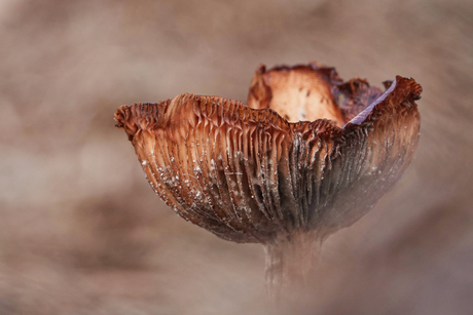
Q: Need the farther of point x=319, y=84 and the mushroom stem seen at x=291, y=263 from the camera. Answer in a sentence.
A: Of point x=319, y=84 and the mushroom stem seen at x=291, y=263, the more distant from the viewpoint is point x=319, y=84.
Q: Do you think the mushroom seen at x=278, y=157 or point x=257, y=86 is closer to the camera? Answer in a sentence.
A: Between point x=257, y=86 and the mushroom seen at x=278, y=157, the nearer to the camera turns out to be the mushroom seen at x=278, y=157.
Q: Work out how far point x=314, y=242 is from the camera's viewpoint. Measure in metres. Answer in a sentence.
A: The distance between the lens and point x=314, y=242 is 0.097 metres.
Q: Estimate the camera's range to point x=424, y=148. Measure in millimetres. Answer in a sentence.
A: From where the picture was taken, point x=424, y=148 is about 94 millimetres away.
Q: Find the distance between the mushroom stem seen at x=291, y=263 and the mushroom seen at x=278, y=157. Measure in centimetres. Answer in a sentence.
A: The mushroom stem seen at x=291, y=263 and the mushroom seen at x=278, y=157 sit about 2.5 centimetres from each other.
